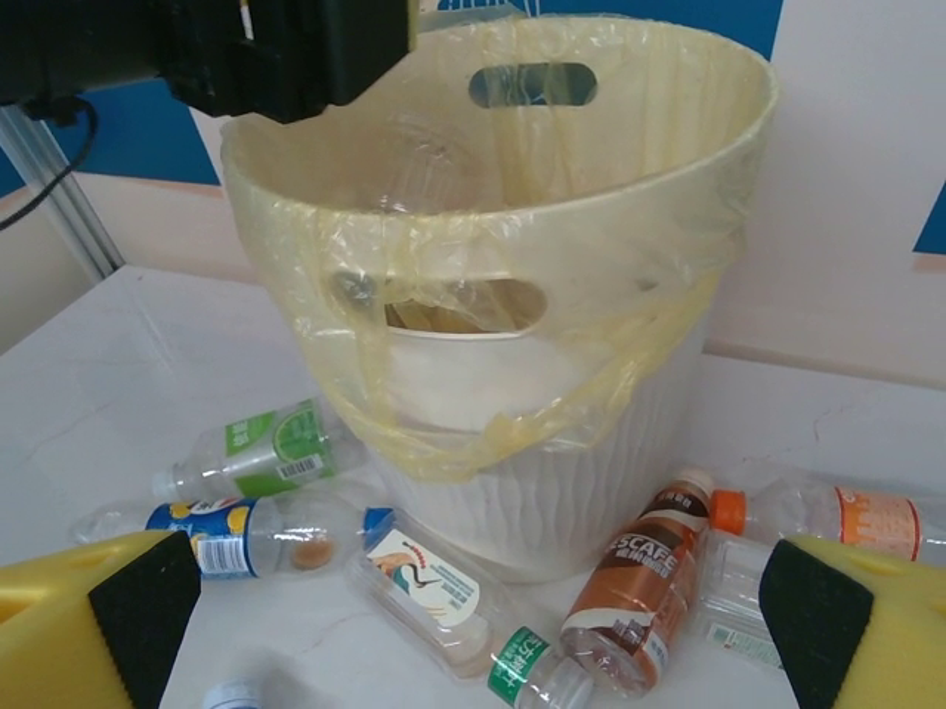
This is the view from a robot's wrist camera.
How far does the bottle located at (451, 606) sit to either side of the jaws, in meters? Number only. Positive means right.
-0.014

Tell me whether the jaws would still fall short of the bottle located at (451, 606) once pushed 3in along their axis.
Yes.

